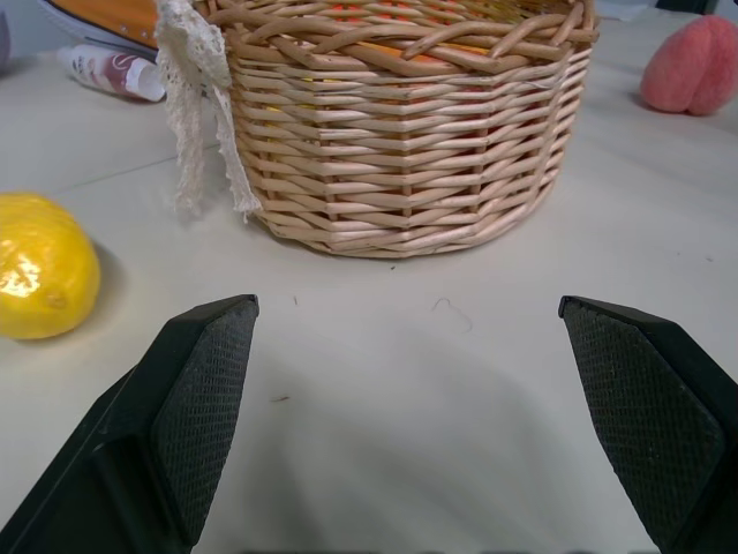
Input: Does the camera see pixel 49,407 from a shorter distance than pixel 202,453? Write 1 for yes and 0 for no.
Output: 0
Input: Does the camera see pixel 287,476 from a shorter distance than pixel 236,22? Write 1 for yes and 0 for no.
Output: 1
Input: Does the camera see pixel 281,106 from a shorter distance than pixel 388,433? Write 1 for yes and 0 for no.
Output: 0
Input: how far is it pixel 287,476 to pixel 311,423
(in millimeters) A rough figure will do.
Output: 19
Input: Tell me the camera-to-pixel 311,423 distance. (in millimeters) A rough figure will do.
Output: 150
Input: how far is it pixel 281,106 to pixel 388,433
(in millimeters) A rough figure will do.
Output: 129
